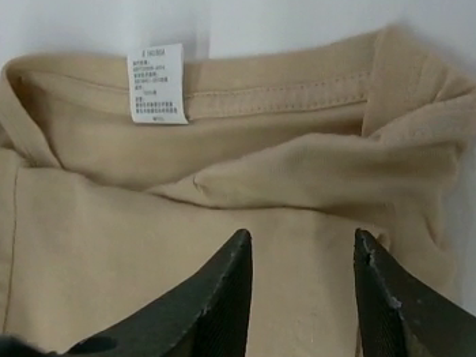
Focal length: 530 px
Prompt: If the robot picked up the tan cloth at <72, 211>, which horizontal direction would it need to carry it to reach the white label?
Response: right

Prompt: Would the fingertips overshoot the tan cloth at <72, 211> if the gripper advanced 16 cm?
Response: Yes.

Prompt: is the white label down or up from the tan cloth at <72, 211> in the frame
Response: up

